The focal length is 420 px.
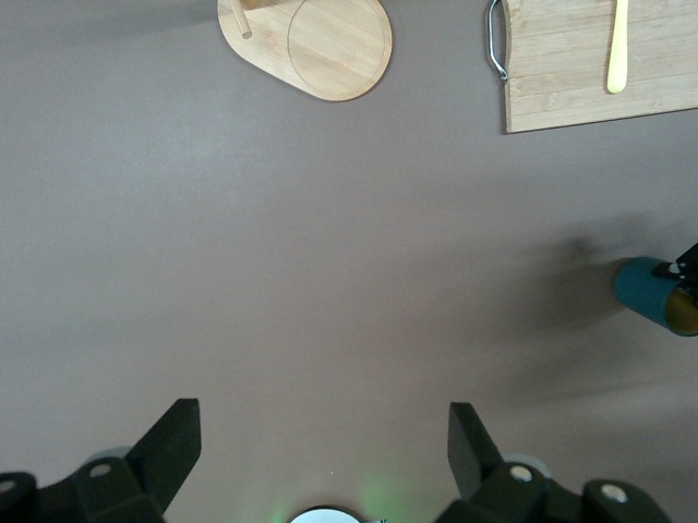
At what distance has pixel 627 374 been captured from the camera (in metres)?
0.638

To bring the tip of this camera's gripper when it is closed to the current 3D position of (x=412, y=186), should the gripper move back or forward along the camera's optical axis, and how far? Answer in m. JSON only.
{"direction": "forward", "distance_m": 0.406}

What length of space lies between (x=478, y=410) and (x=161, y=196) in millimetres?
559

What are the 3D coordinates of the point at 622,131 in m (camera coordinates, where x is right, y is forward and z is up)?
(0.356, 0.553, 0.178)

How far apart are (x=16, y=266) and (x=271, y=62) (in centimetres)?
45.7

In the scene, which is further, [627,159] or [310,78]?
[627,159]

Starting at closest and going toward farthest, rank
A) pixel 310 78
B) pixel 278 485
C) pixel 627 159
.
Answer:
1. pixel 310 78
2. pixel 627 159
3. pixel 278 485

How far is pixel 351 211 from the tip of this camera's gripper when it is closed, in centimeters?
43.5

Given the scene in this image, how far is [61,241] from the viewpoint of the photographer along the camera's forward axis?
1.919ft

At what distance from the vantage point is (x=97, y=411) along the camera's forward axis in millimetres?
649

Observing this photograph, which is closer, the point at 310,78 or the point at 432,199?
the point at 310,78

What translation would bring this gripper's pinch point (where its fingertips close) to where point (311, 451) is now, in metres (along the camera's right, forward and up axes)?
(-0.055, 0.504, -0.232)

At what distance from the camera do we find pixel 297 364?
2.072 feet

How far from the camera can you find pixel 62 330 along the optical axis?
617 mm

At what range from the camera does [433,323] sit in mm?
616

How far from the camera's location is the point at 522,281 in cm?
60.2

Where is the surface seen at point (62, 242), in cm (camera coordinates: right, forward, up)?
(-40.5, 58.5, 3.3)

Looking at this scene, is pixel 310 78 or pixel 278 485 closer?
pixel 310 78

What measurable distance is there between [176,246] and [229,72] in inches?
9.57

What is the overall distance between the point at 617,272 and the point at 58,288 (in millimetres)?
801

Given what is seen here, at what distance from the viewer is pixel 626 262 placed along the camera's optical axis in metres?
0.595

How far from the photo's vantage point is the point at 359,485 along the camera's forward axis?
2.245ft

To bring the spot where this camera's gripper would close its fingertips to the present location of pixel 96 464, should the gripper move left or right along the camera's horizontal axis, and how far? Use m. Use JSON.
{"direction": "left", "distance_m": 0.056}

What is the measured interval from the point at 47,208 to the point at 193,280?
0.218m

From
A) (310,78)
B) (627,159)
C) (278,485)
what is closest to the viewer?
(310,78)

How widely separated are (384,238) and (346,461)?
36.6cm

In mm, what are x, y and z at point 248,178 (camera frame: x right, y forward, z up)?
(-140, 566, 118)
